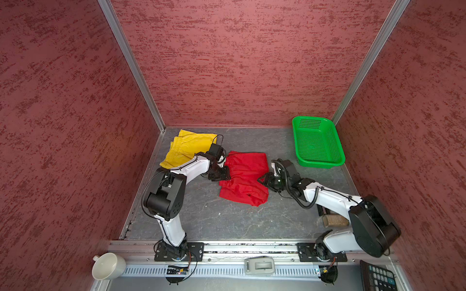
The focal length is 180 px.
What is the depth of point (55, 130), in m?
0.54
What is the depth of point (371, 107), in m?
0.90
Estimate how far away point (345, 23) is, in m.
0.78
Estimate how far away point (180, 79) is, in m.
0.99
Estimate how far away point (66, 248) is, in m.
0.57
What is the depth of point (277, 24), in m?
0.78
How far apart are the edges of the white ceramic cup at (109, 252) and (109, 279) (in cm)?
8.9
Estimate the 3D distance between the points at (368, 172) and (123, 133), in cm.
125.0
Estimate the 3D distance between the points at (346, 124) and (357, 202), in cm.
77.5
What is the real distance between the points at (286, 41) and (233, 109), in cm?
48.5
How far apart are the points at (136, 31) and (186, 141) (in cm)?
60.0
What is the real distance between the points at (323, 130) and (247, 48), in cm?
72.3
